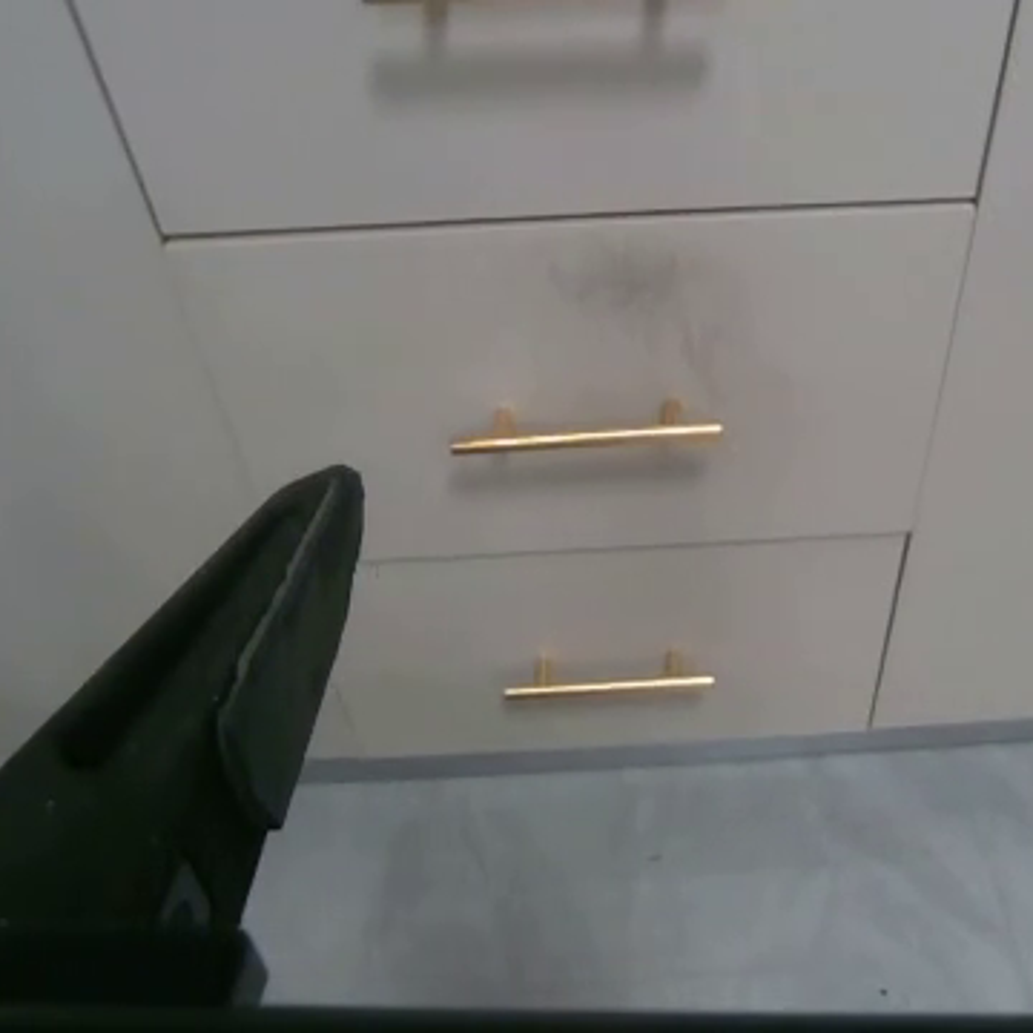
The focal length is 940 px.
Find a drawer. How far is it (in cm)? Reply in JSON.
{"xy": [319, 113], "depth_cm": 42.2}
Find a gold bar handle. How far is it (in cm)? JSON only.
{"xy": [675, 684], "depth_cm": 72.9}
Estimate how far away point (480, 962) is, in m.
0.766
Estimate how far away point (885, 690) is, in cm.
78.5
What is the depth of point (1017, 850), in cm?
81.7
